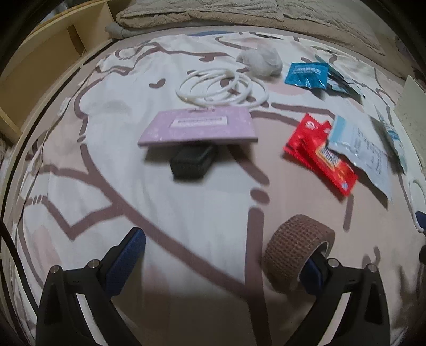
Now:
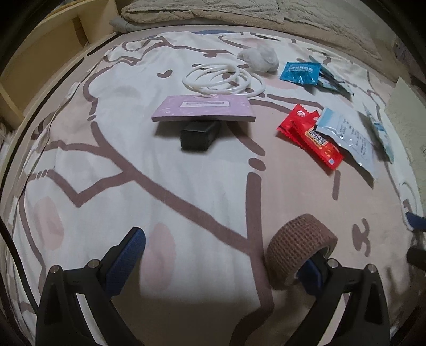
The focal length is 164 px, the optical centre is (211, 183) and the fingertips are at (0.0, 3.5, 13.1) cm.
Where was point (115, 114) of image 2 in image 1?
[105, 134]
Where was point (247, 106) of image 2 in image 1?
[248, 122]
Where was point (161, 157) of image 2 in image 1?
[152, 188]
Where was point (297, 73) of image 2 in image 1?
[303, 76]
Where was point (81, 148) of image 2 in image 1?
[71, 174]
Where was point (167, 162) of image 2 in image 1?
[158, 194]
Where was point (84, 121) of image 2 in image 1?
[75, 141]
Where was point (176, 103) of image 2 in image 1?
[166, 122]
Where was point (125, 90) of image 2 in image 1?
[116, 105]
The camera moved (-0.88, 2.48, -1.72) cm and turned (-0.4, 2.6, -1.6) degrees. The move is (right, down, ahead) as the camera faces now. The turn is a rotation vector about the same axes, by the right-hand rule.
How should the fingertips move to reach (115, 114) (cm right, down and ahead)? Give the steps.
Same point in image 1: (105, 134)
Lens distortion: significant, but it mostly cancels in the depth
Corrected for the turn = (105, 134) rotated by (0.4, -2.6, 1.6) degrees = (95, 128)
Shift in x = 95 - 115 = -20 px
Pixels from centre = 95 - 211 = -116 px
Depth = (focal length * move right - pixels from centre * move ahead) / shift = (164 * (-0.88) - (-116) * (-1.72)) / (-20) = (-144.32 - 199.52) / (-20) = -343.84 / (-20) = 17.2 cm
Right of the camera ~ -12.3 cm
Down from the camera ~ -8.8 cm
From the fingertips = (right, down, depth) - fingertips = (-12.3, -8.8, 17.2) - (0.0, 3.5, 13.1) = (-12.3, -12.3, 4.1) cm
Would the fingertips close on that exact spot? no
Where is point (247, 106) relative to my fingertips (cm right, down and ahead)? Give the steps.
Same point in image 1: (248, 122)
Lens distortion: too large to triangulate
Estimated depth ~ 14.3 cm
Right of the camera ~ 3.5 cm
Down from the camera ~ -7.4 cm
From the fingertips = (right, down, depth) - fingertips = (3.5, -7.4, 14.3) - (0.0, 3.5, 13.1) = (3.5, -10.9, 1.2) cm
Would the fingertips close on that exact spot? no
